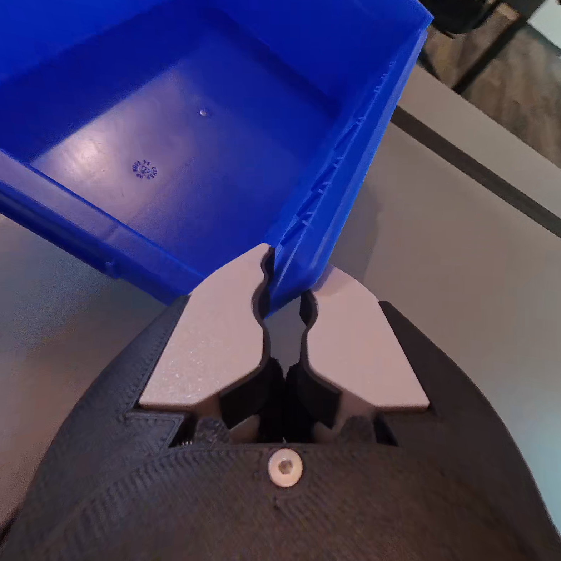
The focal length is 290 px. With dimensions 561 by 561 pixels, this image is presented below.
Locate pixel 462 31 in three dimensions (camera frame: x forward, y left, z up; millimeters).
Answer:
(1359, -900, 1232)

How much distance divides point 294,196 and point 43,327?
0.192 meters

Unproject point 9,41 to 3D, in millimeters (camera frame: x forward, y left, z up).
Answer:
(161, 154, 136)

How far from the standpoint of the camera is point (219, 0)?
10.52 inches

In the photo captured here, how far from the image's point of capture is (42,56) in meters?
0.182

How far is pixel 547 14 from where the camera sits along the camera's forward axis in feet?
9.532

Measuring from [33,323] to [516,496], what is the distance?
0.236m

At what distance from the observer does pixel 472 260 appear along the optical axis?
33.9 centimetres

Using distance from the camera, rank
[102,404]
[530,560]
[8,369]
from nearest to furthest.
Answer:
[530,560] → [102,404] → [8,369]

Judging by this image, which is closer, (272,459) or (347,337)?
(272,459)

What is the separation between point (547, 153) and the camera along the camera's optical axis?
2.106 metres

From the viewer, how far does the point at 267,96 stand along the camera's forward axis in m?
0.260

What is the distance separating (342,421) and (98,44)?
0.287 meters

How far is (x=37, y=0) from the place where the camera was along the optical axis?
16.2 centimetres

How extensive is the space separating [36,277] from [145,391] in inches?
7.14

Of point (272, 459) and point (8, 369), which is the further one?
point (8, 369)

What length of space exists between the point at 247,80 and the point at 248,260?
22.7cm

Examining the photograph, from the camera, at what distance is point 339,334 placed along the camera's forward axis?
0.270ft

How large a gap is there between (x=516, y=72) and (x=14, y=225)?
149.52 inches

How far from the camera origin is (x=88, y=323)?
0.192 meters

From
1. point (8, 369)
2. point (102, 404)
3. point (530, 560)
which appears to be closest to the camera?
point (530, 560)

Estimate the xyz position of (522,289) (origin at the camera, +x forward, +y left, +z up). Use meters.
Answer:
(0.350, -0.298, -0.010)
